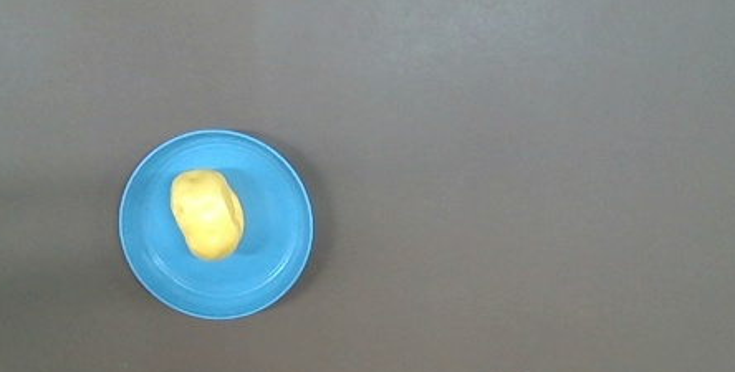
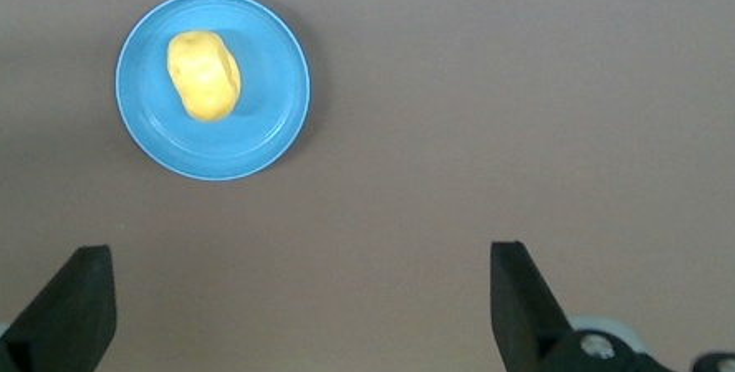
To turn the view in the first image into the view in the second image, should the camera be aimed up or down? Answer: down
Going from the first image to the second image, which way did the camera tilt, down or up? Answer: down
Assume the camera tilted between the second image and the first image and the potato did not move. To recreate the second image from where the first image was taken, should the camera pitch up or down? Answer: down
